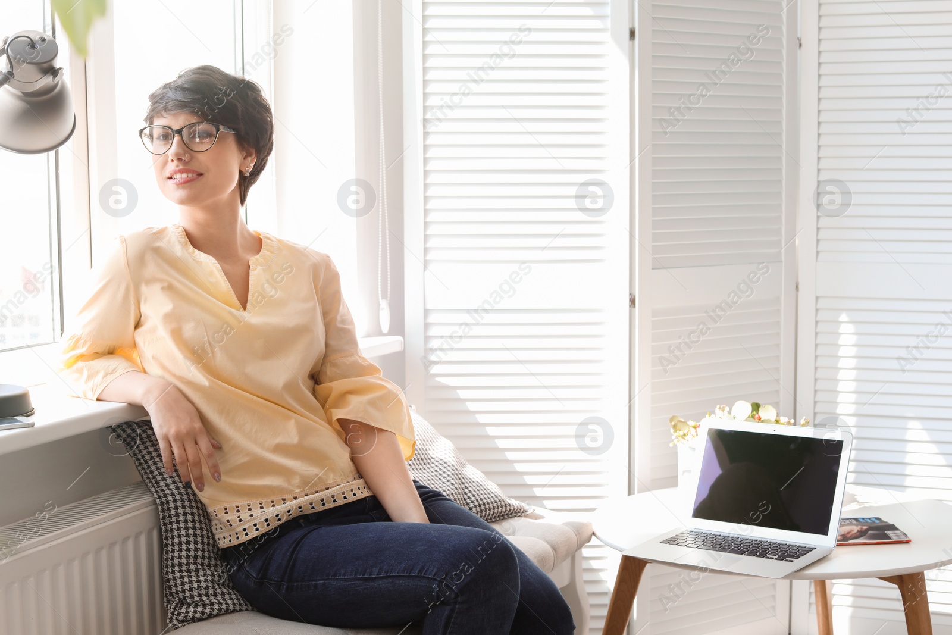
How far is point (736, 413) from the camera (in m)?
4.752
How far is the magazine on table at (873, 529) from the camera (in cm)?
443.9
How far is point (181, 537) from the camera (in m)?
4.088
